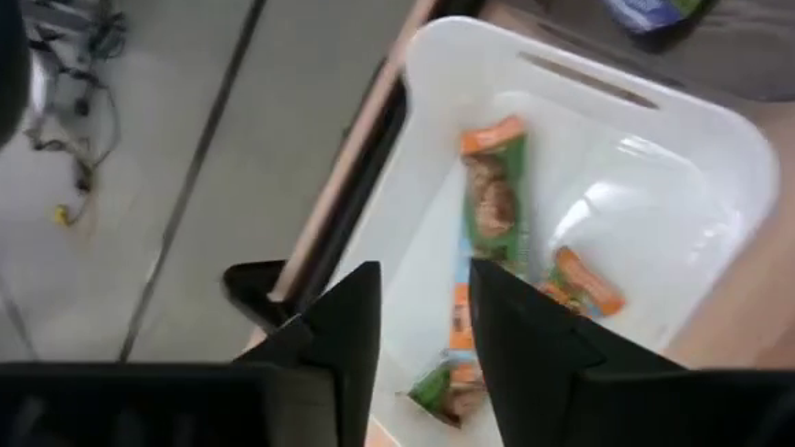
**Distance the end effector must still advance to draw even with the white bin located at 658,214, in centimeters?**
9.5

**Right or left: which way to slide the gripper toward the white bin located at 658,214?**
right

